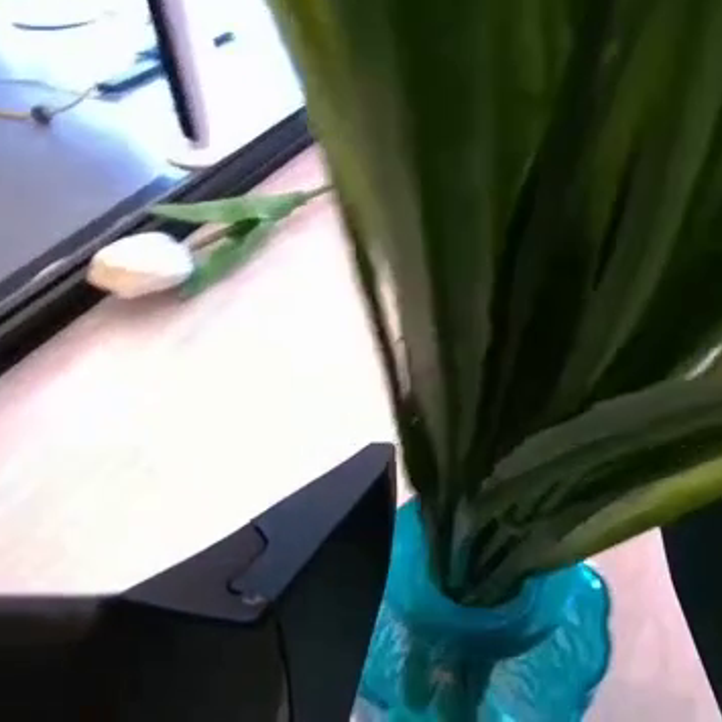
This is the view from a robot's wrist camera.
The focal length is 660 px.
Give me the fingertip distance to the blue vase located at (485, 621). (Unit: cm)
2.3 cm
